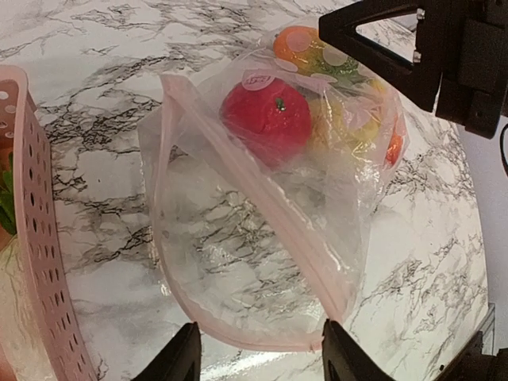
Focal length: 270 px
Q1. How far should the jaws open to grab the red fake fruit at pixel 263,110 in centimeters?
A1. ~6.9 cm.

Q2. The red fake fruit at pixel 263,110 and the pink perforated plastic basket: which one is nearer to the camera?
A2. The pink perforated plastic basket.

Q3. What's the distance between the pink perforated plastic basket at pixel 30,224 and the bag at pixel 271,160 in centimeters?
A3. ~15.9 cm.

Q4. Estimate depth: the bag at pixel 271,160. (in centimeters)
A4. ~19.2 cm.

